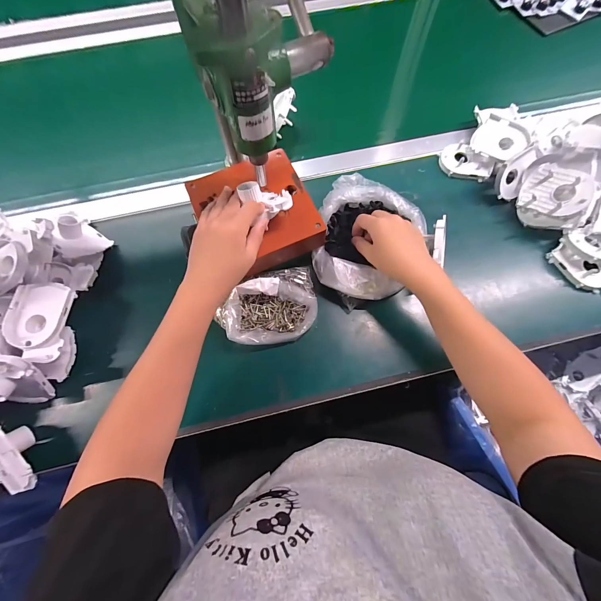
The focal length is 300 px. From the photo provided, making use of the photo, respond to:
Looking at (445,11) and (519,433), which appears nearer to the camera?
(519,433)

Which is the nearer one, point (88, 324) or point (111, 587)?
point (111, 587)

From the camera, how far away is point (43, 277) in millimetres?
402

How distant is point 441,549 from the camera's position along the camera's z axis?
0.206 meters

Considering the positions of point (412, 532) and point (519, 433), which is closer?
point (412, 532)

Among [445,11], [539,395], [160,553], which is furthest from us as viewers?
[445,11]

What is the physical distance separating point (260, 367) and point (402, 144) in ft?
1.485

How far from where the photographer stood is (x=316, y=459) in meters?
0.364

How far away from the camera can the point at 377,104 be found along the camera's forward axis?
1.013 meters

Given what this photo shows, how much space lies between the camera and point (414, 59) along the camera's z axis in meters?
0.818

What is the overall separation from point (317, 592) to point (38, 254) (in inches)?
19.15

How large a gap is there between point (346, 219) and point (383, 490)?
1.112ft

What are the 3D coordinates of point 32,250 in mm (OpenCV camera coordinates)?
(-347, -65, 384)

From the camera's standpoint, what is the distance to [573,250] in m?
0.422

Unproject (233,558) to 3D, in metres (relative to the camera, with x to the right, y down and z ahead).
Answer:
(-0.049, 0.190, 0.218)

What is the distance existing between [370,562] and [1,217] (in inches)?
24.38

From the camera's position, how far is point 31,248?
37.4cm

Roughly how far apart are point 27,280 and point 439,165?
636mm

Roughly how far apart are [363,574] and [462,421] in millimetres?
398

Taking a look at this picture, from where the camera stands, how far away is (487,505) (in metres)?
0.236

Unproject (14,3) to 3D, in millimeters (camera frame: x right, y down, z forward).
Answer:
(-839, -871, 871)

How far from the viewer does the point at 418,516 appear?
0.759ft

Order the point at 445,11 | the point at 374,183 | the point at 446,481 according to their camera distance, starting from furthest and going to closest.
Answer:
the point at 445,11, the point at 374,183, the point at 446,481
